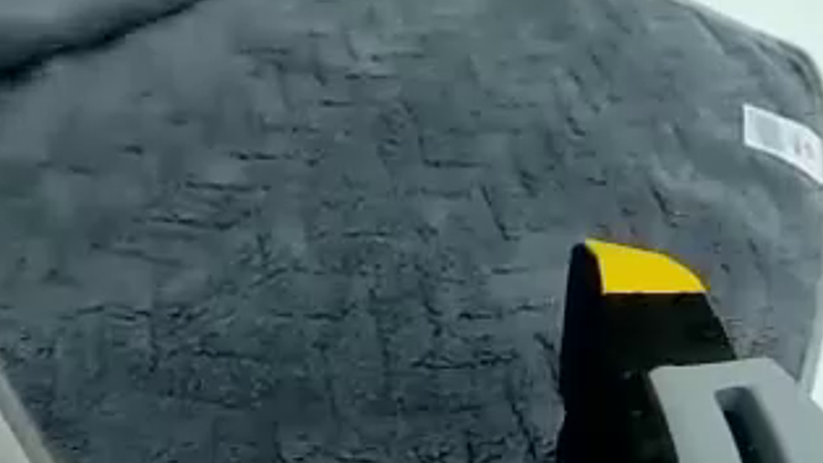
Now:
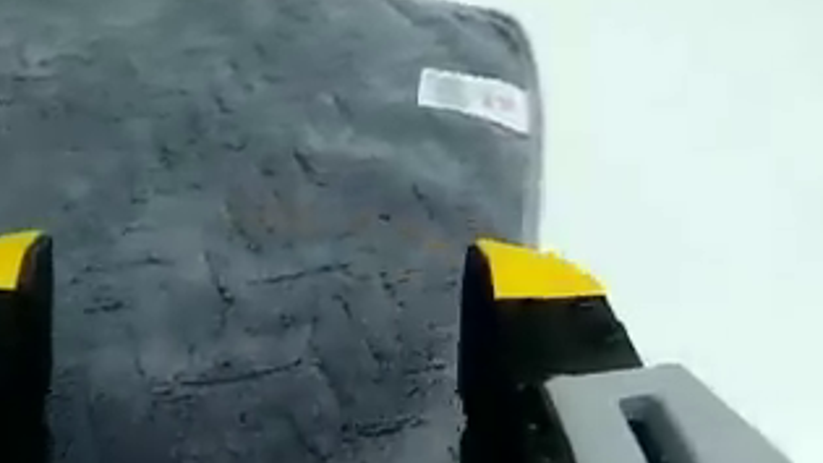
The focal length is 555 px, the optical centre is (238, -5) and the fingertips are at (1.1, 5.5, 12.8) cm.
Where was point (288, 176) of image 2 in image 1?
[645, 215]
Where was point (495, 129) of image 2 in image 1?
[803, 179]
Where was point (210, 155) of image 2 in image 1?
[569, 185]
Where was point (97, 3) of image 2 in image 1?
out of view
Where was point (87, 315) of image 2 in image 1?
[465, 369]
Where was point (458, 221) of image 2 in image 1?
[778, 276]
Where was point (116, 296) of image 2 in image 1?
[495, 349]
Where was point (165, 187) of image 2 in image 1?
[533, 220]
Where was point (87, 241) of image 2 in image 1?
[456, 282]
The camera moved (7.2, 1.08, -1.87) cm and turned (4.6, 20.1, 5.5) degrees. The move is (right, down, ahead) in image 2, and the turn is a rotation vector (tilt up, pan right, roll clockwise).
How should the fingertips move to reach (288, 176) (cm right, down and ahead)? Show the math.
Match in image 1: (645, 215)
Lens distortion: too large to triangulate
Estimated depth ~ 19.4 cm
Right of the camera ~ 1.8 cm
Down from the camera ~ 6.6 cm
From the fingertips = (right, down, depth) - fingertips = (1.8, 6.6, 19.4) - (1.1, 5.5, 12.8) = (0.7, 1.1, 6.6) cm
Would the fingertips close on that exact spot? no
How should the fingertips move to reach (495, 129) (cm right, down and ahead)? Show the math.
Match in image 1: (803, 179)
Lens distortion: too large to triangulate
Estimated depth ~ 21.1 cm
Right of the camera ~ 10.8 cm
Down from the camera ~ 5.7 cm
From the fingertips = (right, down, depth) - fingertips = (10.8, 5.7, 21.1) - (1.1, 5.5, 12.8) = (9.7, 0.2, 8.3) cm
Would the fingertips close on that exact spot? no
